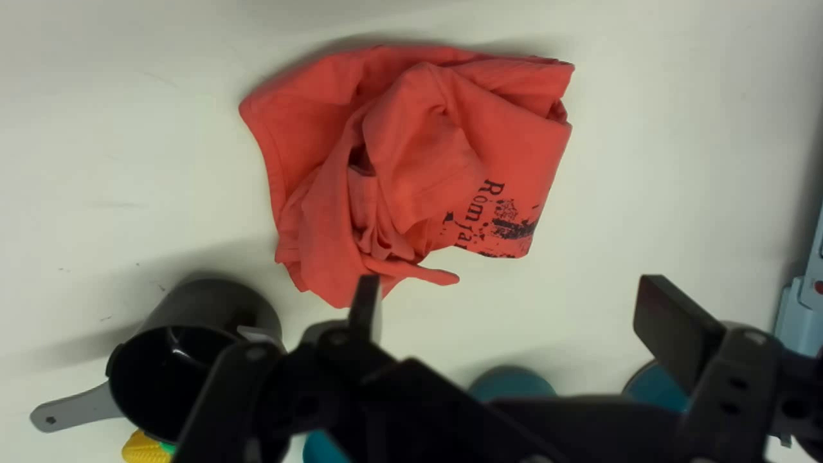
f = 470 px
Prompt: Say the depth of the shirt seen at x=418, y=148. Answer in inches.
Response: around 12.7 inches

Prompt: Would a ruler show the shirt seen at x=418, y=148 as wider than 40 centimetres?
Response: no

